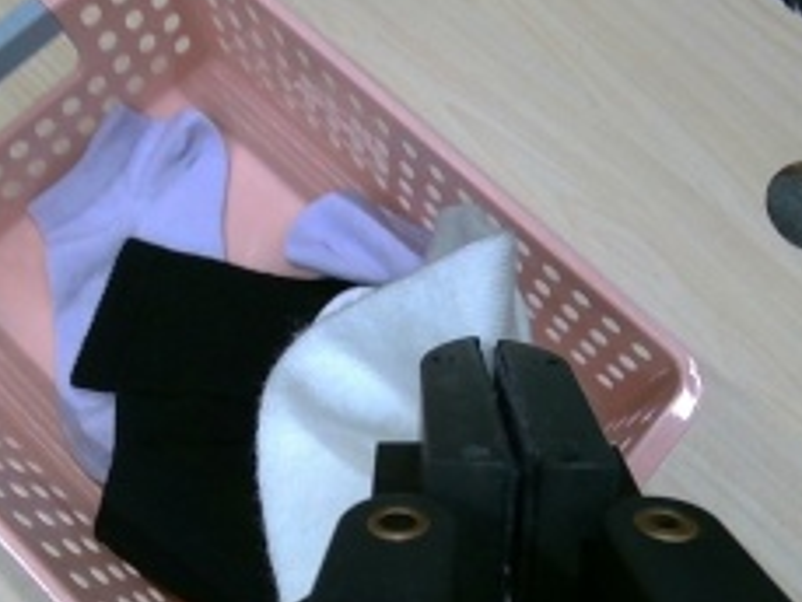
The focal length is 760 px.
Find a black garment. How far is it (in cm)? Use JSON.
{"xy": [197, 320], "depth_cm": 34.4}
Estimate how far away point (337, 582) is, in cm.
6.3
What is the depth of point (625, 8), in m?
0.400
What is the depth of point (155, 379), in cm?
32.9
